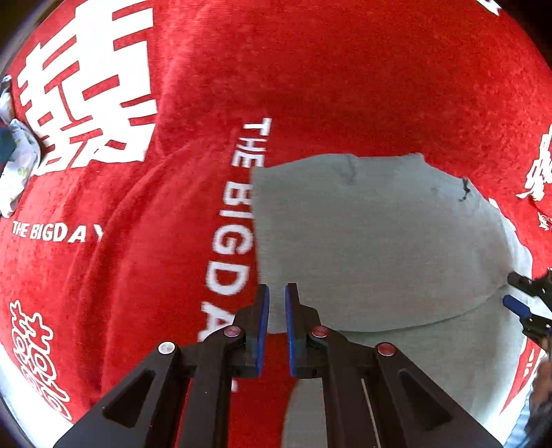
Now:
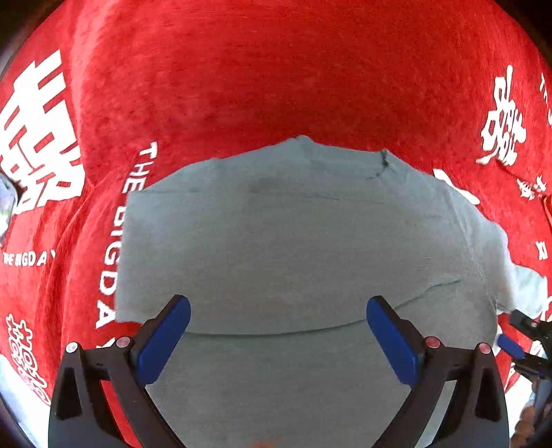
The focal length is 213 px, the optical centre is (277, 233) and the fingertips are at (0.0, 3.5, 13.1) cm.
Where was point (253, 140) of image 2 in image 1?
[379, 146]
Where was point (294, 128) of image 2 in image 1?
[416, 145]
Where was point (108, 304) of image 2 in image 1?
[227, 308]
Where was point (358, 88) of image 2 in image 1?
[470, 128]
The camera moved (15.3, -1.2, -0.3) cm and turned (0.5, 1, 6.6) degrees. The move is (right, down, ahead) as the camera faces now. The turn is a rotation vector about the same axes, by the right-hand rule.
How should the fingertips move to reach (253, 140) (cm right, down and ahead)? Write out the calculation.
Match in image 1: (379, 146)
Lens distortion: too large to triangulate
Estimated depth ≈ 25.5 cm
Right of the camera ≈ -3.1 cm
Down from the camera ≈ -11.9 cm
From the fingertips = (right, down, depth) − fingertips = (-3.1, -11.9, 25.5) − (0.0, 3.5, 13.1) = (-3.1, -15.4, 12.4) cm
Is that point where the fingertips would close? no
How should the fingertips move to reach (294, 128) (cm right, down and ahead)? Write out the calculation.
Match in image 1: (416, 145)
Lens distortion: too large to triangulate
Estimated depth ≈ 23.8 cm
Right of the camera ≈ 2.1 cm
Down from the camera ≈ -12.9 cm
From the fingertips = (right, down, depth) − fingertips = (2.1, -12.9, 23.8) − (0.0, 3.5, 13.1) = (2.1, -16.4, 10.7) cm
Is that point where the fingertips would close? no
